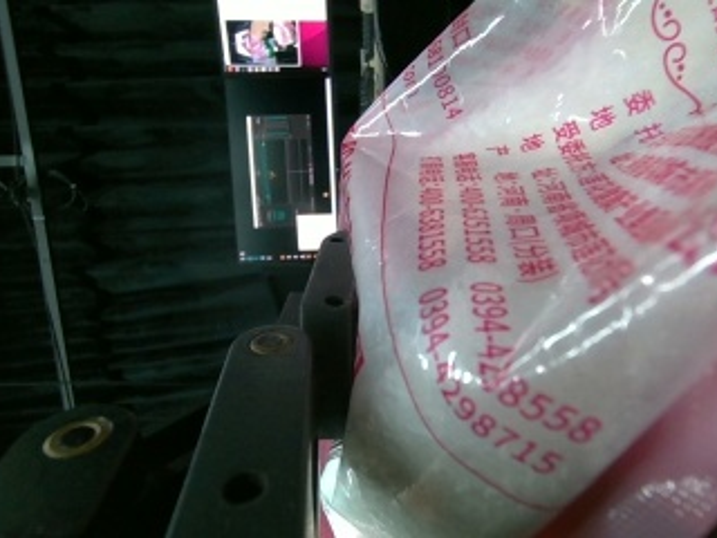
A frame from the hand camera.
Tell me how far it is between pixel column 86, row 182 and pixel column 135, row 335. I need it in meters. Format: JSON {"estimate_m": 0.72}
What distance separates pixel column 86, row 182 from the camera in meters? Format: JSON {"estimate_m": 2.23}
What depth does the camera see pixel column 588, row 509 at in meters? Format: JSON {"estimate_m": 0.06}
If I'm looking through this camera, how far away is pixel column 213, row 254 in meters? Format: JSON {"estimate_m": 2.29}
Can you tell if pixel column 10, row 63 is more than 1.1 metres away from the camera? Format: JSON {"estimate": true}
